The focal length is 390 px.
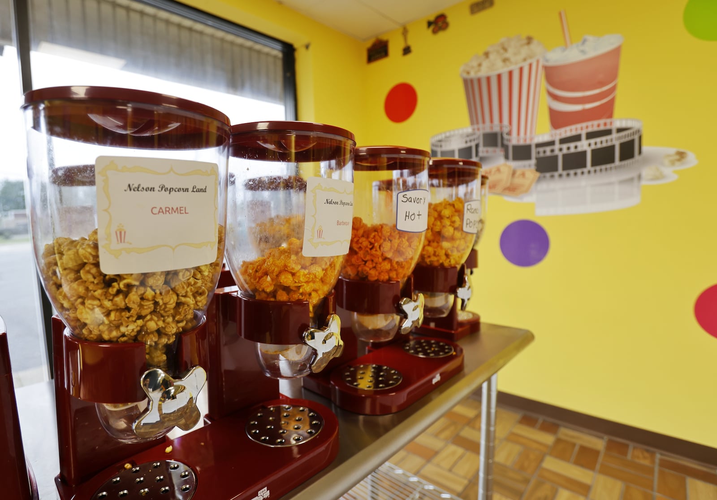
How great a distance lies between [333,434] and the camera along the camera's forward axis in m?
0.54

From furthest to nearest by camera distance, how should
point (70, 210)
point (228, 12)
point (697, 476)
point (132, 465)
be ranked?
point (228, 12) > point (697, 476) > point (132, 465) > point (70, 210)

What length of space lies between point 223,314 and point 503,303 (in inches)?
78.2

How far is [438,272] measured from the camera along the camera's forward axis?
80 centimetres

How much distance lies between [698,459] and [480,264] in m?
1.29

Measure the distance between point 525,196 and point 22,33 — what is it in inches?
93.8

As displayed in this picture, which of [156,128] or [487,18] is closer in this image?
[156,128]

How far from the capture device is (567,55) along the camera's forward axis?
1.92 m

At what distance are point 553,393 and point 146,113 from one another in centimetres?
231

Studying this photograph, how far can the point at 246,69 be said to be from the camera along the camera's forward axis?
2346mm

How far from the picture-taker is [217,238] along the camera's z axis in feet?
1.35

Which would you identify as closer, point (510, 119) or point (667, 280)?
point (667, 280)

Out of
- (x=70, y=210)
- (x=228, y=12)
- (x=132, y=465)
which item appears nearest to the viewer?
(x=70, y=210)

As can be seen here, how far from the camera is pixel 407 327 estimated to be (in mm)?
669

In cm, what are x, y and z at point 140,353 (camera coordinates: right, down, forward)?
(-21, 10, 37)

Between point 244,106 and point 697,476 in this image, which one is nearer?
point 697,476

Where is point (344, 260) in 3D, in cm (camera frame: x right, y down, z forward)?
(-2, 2, 66)

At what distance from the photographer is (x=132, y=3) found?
6.06 feet

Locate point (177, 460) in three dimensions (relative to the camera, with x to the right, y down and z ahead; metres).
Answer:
(-0.23, 0.27, 0.49)

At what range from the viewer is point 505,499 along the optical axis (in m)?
1.53

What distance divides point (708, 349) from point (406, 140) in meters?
1.93

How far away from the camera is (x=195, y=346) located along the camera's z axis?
0.42m

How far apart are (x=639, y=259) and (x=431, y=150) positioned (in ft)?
4.27
